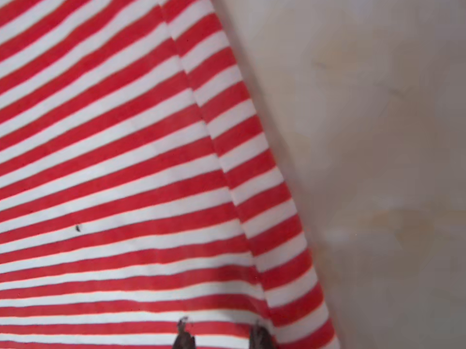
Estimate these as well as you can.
**Question:** Range to the cloth at pixel (45, 137)? No need to be exact.
**Answer:** The depth is 12 centimetres.

**Question:** From the jaws, how far left or right is the cloth at pixel (45, 137)? No need to be exact.
**Answer:** About 6 centimetres to the left, I think.

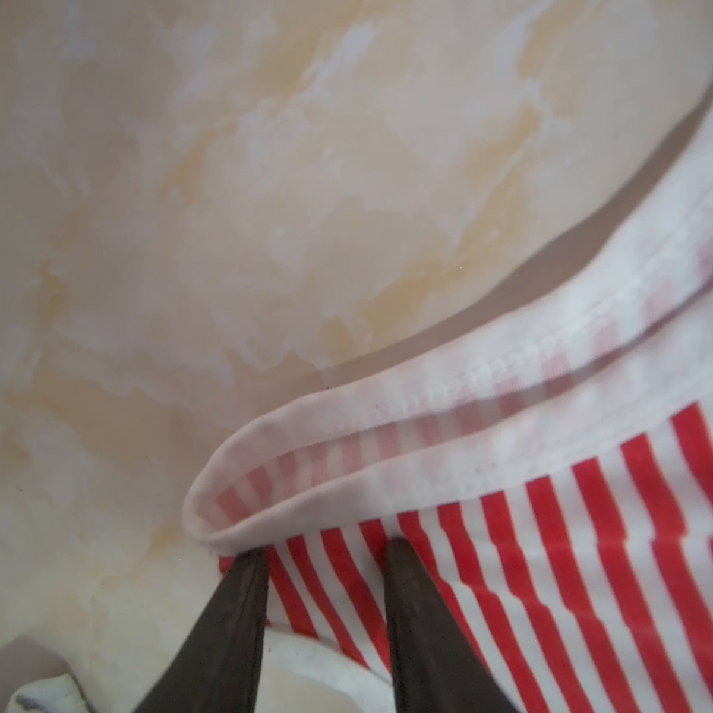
**Question:** Range to the white-trimmed shoulder strap at pixel (361, 494)? No need to be exact.
**Answer:** The depth is 9 centimetres.

**Question:** From the jaws, how far left or right is the white-trimmed shoulder strap at pixel (361, 494)? No need to be exact.
**Answer:** About 1 centimetre to the right, I think.

